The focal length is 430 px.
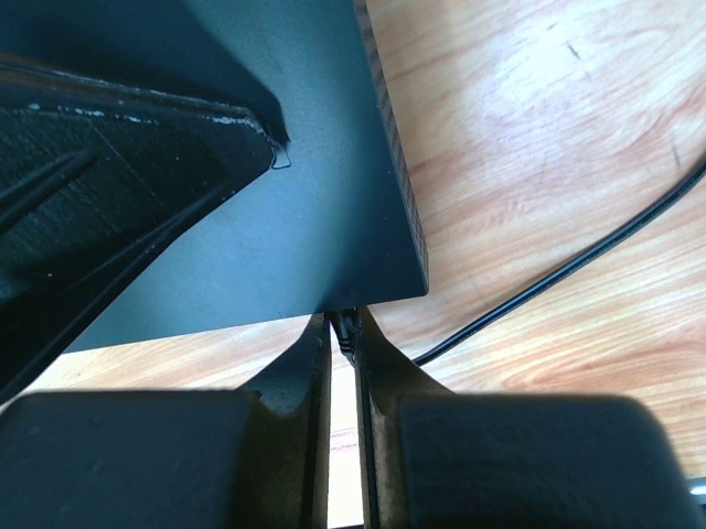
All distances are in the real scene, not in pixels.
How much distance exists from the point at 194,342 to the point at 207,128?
116mm

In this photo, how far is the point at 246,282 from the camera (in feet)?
0.407

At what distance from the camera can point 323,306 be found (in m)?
0.125

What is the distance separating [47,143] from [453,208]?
101 millimetres

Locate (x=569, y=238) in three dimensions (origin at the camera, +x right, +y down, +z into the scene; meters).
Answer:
(0.067, -0.007, 0.129)

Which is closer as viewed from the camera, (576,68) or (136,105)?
(136,105)

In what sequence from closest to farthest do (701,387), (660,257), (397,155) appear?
(397,155)
(660,257)
(701,387)

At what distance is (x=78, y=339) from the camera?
5.72 inches

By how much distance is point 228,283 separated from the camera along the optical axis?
0.125m

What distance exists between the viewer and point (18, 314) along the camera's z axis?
80 millimetres

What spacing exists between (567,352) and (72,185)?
6.04 inches

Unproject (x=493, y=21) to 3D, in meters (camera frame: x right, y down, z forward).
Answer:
(0.036, -0.059, 0.104)

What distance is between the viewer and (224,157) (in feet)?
0.286

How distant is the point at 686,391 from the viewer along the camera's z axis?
0.151m

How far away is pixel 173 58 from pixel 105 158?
33mm

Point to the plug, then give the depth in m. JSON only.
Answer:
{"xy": [346, 326], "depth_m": 0.130}

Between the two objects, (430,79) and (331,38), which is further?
(430,79)

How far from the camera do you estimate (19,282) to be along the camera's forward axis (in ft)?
0.254
